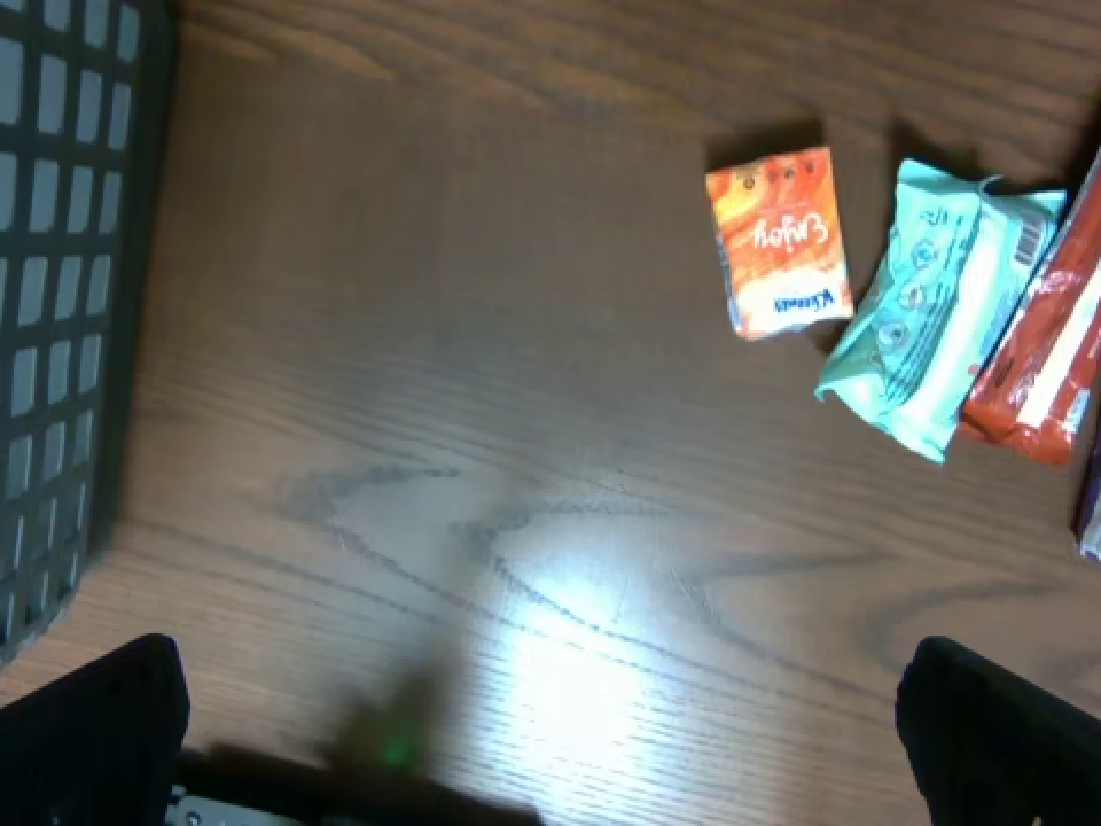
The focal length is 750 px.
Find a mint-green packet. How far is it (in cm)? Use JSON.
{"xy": [971, 237], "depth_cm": 30.3}
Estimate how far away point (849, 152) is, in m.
0.339
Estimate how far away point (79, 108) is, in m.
0.285
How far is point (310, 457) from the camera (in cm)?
39.2
